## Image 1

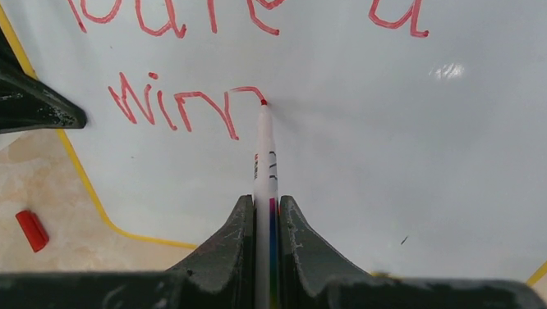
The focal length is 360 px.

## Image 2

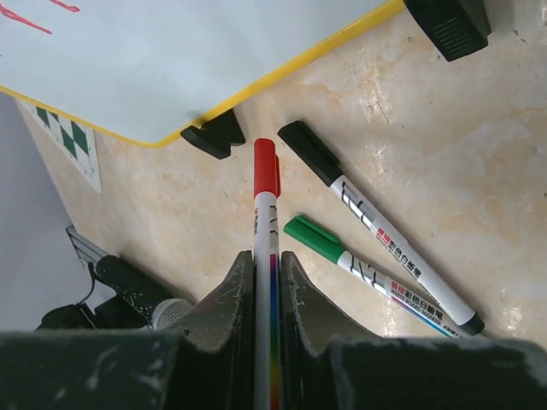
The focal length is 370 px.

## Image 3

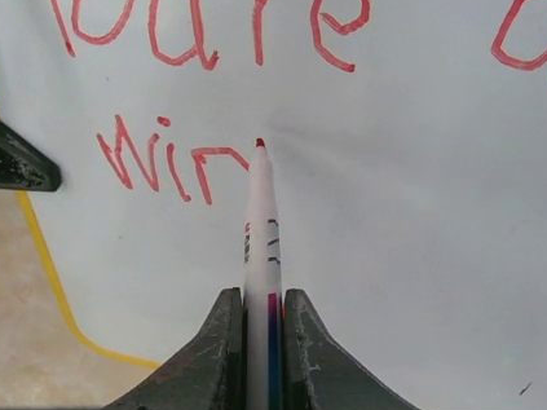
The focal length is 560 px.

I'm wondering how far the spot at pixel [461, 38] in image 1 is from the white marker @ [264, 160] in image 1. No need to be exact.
10 cm
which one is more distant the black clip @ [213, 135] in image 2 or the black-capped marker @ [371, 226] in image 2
I think the black clip.
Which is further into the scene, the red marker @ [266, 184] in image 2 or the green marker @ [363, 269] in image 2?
The green marker is farther.
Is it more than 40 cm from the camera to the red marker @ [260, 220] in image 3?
nope
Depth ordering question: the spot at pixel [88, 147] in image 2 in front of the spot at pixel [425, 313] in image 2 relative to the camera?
nope
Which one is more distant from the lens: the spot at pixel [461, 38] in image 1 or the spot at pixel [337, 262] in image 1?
The spot at pixel [461, 38] in image 1 lies farther out.
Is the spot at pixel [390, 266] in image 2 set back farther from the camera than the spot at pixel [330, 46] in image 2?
yep
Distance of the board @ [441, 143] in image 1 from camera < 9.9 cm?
nope
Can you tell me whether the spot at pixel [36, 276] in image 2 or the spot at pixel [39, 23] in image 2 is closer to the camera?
Looks like the spot at pixel [39, 23] in image 2.
